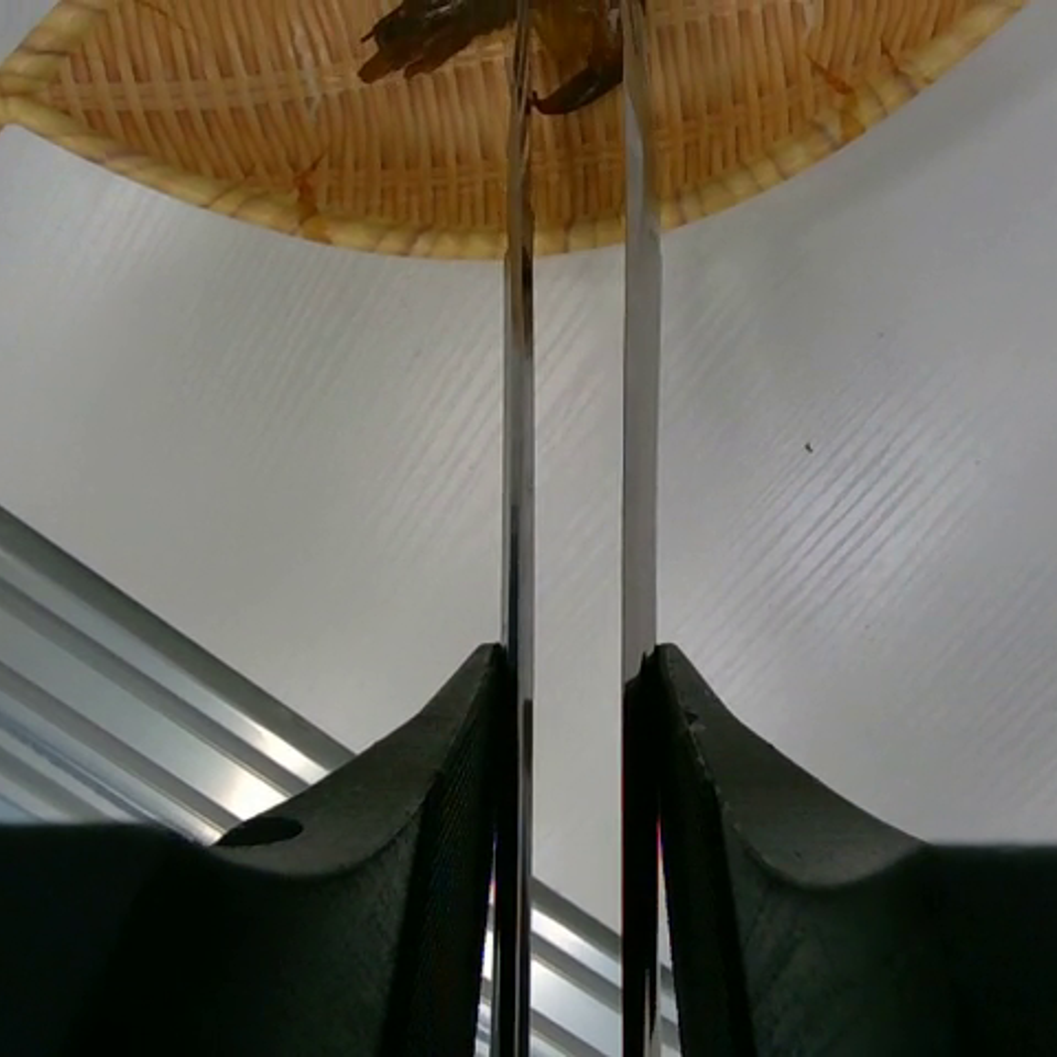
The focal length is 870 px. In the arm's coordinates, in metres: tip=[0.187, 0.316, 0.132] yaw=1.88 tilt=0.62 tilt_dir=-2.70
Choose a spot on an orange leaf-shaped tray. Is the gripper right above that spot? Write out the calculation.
Orange leaf-shaped tray: at (230, 104)
Going straight down, the gripper lands at: (617, 503)
Offset right in the picture ≈ -0.096 m
Offset up in the picture ≈ 0.106 m
Picture right, in the arm's axes = (cos(yaw), sin(yaw)) = (cos(1.88), sin(1.88)) = (-0.304, 0.953)
Picture up, in the arm's axes = (-sin(yaw), cos(yaw)) = (-0.953, -0.304)
Move = offset right * picture right + offset up * picture up = -0.096 * (-0.304, 0.953) + 0.106 * (-0.953, -0.304) = (-0.072, -0.124) m
Target = tip + move = (0.187, 0.316) + (-0.072, -0.124) = (0.115, 0.192) m
Length of the move = sqrt((-0.072)^2 + (-0.124)^2) = 0.143 m
Lined up (within 0.02 m)? 0.143 >= 0.02, so no
